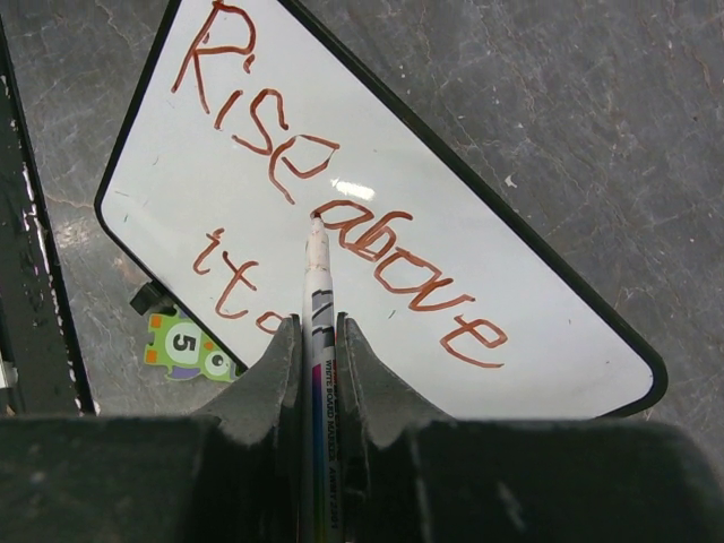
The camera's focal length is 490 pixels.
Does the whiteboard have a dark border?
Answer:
Yes, it does.
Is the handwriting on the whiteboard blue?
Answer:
No, the handwriting is reddish-brown.
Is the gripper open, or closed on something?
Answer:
The gripper is closed around a marker.
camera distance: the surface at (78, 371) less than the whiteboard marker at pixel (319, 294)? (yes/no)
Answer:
no
